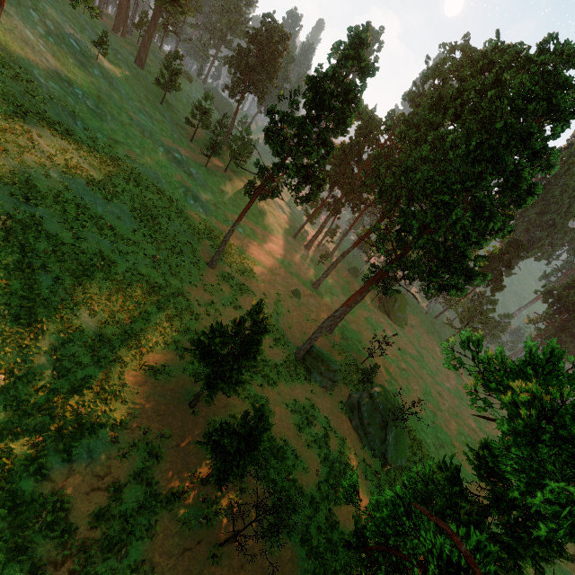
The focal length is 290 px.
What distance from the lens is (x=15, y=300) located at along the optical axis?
1527 centimetres

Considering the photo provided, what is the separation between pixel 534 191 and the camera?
20.8 m

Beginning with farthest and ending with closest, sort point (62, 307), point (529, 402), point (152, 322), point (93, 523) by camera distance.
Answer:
point (152, 322)
point (62, 307)
point (93, 523)
point (529, 402)

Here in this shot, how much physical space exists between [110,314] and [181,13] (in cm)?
5767

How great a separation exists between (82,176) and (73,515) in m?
24.1

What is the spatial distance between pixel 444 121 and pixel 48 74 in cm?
4255

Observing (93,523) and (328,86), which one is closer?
(93,523)

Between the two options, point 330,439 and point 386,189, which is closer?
point 330,439

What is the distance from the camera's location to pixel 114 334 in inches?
752

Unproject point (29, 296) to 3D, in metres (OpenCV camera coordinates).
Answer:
(-14.29, 0.52, 15.91)

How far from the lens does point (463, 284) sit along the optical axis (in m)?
23.0

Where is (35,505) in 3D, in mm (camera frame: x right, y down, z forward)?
(-9670, 8360, 11031)

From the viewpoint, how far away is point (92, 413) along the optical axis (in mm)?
14812

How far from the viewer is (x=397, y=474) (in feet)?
87.7

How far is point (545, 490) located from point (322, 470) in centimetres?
2090

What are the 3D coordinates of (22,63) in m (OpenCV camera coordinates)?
(-23.89, -20.17, 25.88)

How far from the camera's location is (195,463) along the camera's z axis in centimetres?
1600

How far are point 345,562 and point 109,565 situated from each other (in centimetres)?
1342

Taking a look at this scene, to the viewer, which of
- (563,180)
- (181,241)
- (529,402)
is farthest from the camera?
(563,180)

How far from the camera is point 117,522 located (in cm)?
1213

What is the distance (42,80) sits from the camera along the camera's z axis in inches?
1068

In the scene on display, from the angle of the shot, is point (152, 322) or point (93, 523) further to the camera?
point (152, 322)

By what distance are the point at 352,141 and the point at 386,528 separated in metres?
54.1
